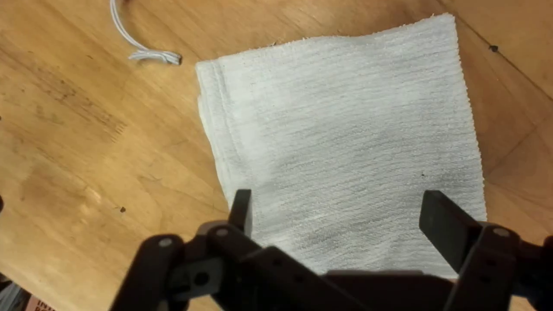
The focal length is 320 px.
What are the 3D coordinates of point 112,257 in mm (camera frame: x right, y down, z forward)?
(-166, 101, 319)

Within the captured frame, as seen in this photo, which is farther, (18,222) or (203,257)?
(18,222)

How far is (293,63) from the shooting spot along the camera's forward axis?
24.4cm

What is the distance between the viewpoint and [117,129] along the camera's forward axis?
0.933 ft

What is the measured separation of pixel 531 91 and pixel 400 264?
16.9 cm

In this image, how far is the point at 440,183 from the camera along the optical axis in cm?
25.2

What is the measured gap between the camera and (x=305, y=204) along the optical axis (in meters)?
0.27

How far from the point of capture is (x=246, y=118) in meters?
0.26

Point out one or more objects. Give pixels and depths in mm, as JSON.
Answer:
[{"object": "table", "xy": [107, 182], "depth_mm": 299}, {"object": "towel", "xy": [345, 138], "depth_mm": 254}]

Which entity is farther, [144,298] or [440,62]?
[440,62]

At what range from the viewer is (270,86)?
9.79 inches

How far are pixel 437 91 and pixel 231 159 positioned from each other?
0.17 metres

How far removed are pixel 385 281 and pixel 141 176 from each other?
25.6cm

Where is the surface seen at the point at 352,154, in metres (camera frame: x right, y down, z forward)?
(0.060, -0.002, 0.257)

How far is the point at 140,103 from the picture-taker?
276 millimetres

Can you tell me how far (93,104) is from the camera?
280 millimetres

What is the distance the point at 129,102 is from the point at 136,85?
0.02 m

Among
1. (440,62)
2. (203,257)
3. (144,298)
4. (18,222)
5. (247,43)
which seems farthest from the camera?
(18,222)
